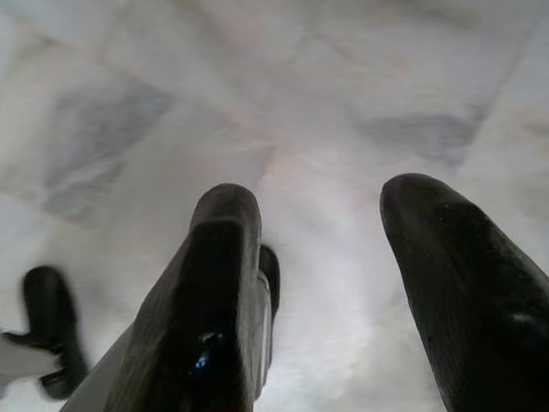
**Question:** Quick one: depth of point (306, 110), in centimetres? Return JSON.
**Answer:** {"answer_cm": 64.1}

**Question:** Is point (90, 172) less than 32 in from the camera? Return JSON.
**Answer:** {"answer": true}

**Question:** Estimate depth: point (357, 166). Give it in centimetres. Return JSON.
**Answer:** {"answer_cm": 63.8}

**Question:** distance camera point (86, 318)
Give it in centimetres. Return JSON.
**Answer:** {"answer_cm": 64.1}

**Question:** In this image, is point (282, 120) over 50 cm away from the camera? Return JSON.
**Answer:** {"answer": true}

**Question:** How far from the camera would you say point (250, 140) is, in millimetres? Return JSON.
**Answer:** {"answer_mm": 640}

